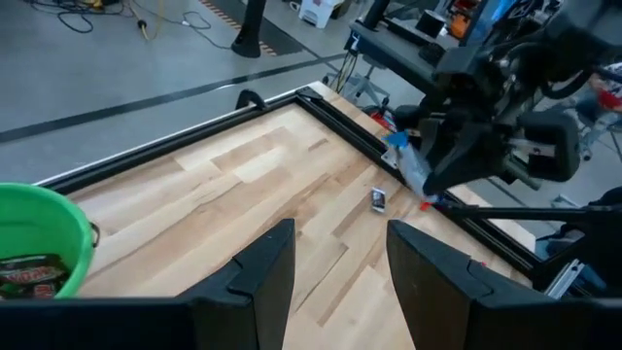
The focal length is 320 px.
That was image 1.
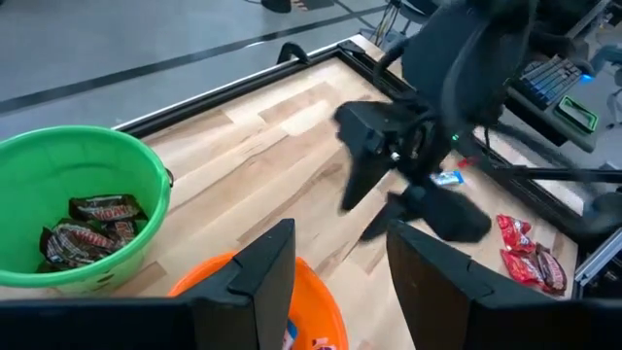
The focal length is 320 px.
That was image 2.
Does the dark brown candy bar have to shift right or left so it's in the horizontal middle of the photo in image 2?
Right
